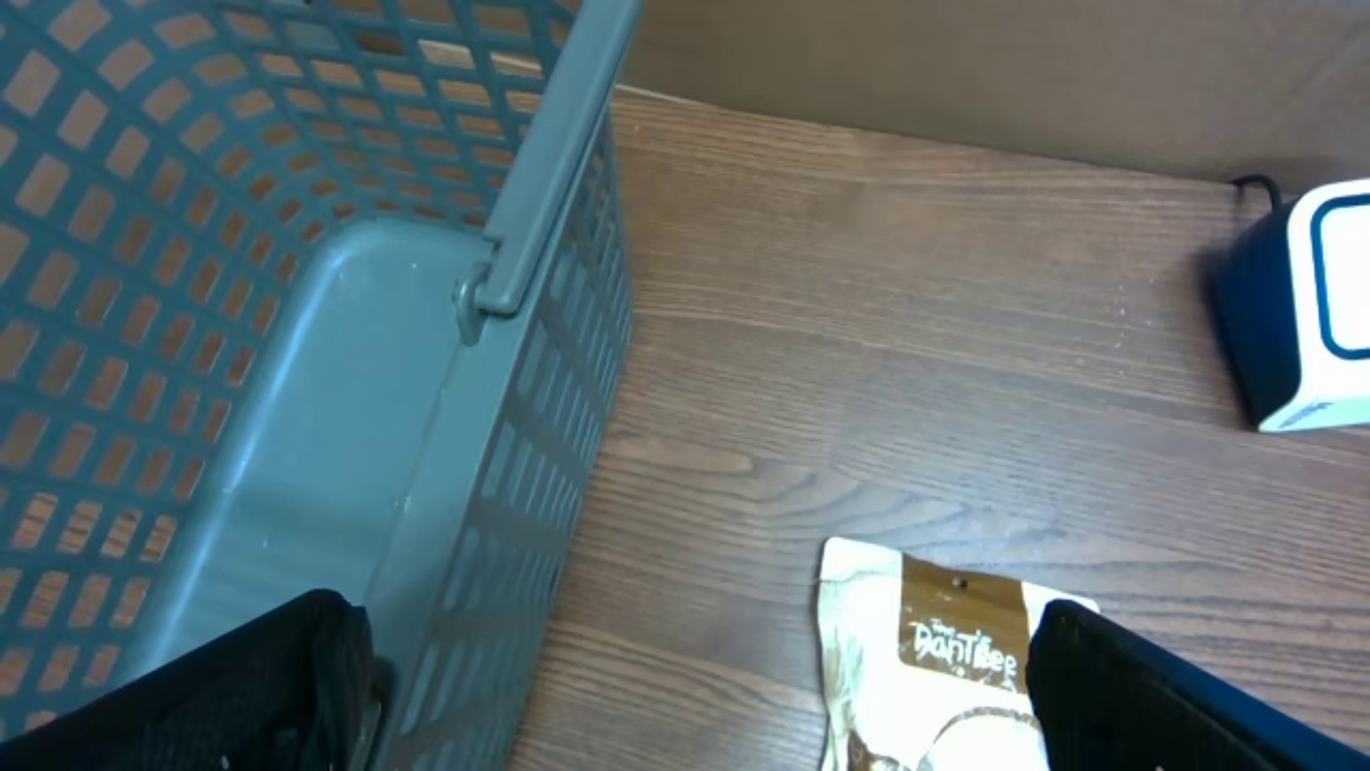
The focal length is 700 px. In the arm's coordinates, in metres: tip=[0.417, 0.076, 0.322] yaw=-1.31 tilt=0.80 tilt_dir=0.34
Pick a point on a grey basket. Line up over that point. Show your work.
Grey basket: at (322, 322)
Where the gripper would land: (726, 634)
Gap right in the picture ≈ -0.267 m
Gap up in the picture ≈ 0.192 m
Picture right, in the arm's axes = (cos(yaw), sin(yaw)) = (cos(-1.31), sin(-1.31)) = (0.258, -0.966)
Picture up, in the arm's axes = (-sin(yaw), cos(yaw)) = (0.966, 0.258)
Move = gap right · picture right + gap up · picture up = -0.267 · (0.258, -0.966) + 0.192 · (0.966, 0.258) = (0.117, 0.307) m
Target = tip + move = (0.417, 0.076) + (0.117, 0.307) = (0.534, 0.383) m
Length of the move = √(0.117² + 0.307²) = 0.329 m
Already lined up (within 0.02 m)? 0.329 ≥ 0.02, so no
